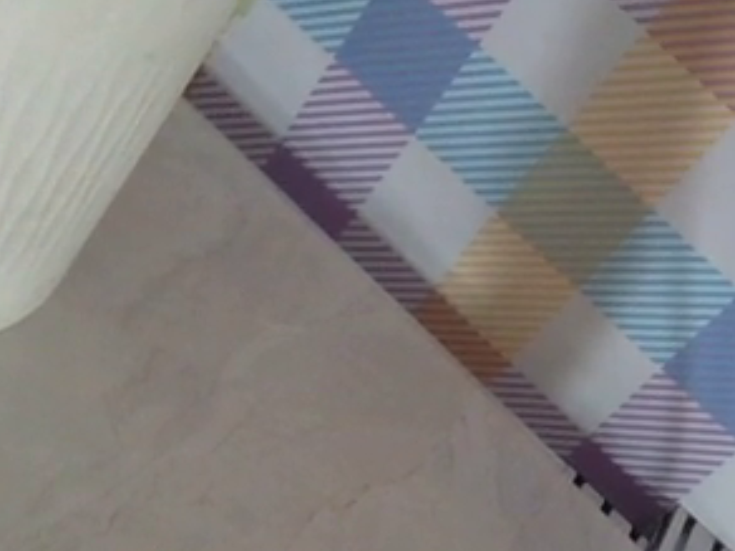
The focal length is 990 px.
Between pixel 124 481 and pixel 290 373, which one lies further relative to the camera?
pixel 290 373

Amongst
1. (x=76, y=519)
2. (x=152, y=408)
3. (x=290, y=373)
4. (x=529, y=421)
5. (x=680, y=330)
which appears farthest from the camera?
(x=529, y=421)

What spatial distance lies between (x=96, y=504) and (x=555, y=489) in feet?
1.101

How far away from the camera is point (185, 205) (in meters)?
0.691

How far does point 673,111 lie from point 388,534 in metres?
0.350

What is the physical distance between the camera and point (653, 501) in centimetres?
77.0

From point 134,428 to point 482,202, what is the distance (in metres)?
0.349

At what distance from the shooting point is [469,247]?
788mm

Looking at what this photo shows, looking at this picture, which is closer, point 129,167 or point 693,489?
point 129,167

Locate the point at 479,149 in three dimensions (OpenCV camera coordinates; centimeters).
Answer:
(8.6, -9.5, 76.1)

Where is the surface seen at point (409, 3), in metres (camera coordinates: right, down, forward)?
(0.033, -0.200, 0.757)

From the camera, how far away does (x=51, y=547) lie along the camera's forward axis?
0.457 metres

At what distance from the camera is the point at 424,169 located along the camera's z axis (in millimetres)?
790

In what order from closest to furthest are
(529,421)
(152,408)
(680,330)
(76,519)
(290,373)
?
(76,519), (152,408), (290,373), (680,330), (529,421)

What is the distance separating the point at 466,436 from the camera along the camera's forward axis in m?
0.677

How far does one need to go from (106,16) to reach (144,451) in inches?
9.28

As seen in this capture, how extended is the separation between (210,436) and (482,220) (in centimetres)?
31.3

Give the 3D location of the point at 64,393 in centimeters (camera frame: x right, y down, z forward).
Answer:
(-15.4, 6.2, 52.3)

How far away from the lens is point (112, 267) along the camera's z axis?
0.611m

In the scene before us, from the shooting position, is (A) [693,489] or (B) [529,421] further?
(B) [529,421]

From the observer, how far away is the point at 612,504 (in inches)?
31.10

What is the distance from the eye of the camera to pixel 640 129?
696 mm

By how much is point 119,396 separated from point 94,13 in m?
0.232
